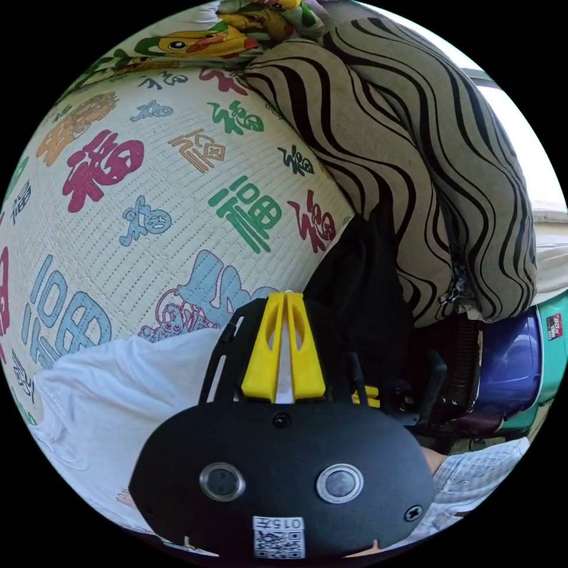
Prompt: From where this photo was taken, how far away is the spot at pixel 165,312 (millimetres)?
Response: Roughly 157 mm from the viewpoint.

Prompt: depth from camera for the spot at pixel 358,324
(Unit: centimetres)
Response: 24.1 cm from the camera.

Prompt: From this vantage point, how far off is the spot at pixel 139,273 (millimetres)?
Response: Estimated at 140 mm.

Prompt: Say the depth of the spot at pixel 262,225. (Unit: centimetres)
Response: Maybe 24.4 cm.

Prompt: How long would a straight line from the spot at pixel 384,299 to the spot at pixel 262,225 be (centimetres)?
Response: Around 25.0 cm.

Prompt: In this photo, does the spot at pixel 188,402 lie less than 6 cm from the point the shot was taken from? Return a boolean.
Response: False

